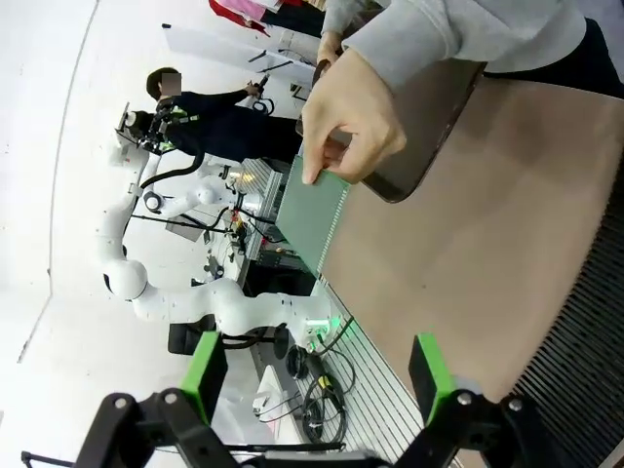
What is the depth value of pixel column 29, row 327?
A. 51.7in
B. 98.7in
B.

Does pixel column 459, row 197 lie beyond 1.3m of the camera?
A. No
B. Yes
A.

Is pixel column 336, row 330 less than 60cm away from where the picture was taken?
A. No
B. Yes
A.

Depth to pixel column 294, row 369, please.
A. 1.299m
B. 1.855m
A.

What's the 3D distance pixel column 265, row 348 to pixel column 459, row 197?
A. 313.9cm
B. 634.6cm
A.

